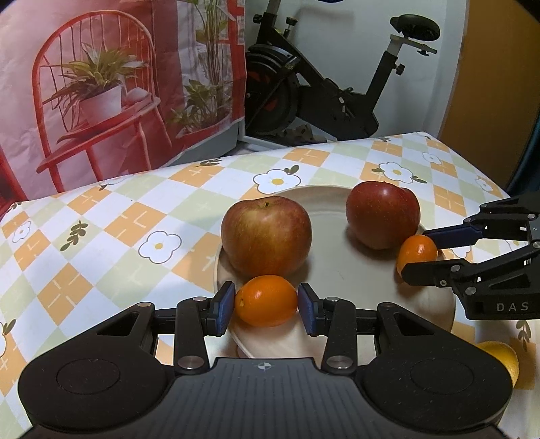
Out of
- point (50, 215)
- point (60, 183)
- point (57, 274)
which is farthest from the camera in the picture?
point (60, 183)

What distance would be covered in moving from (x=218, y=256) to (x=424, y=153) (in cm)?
41.3

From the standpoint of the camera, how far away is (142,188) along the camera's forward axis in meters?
0.29

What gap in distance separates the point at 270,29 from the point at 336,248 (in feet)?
3.79

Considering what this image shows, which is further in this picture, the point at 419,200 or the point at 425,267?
the point at 419,200

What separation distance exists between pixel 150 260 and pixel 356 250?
188mm

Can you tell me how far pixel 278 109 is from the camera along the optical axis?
3.825 ft

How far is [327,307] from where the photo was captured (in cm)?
10.9

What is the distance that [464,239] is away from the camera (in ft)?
0.52

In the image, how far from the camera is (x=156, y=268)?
8.19 inches

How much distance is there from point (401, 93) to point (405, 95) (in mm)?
25

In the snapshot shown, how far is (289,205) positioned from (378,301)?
0.345 feet

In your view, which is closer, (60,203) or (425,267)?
(425,267)

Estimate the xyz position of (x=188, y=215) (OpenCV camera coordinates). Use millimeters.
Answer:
(-80, -13, 257)

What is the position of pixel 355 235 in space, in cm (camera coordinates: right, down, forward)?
(8.0, 0.6, 21.2)

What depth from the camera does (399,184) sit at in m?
0.30

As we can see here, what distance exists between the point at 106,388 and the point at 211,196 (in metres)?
0.25

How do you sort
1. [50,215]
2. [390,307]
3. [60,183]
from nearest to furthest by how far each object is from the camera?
1. [390,307]
2. [50,215]
3. [60,183]

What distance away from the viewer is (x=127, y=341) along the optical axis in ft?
0.21

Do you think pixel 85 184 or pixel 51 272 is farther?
pixel 85 184

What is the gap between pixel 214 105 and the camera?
95.9 cm

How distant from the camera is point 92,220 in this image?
0.825 feet

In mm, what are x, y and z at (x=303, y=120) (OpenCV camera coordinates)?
(197, -550, 1204)
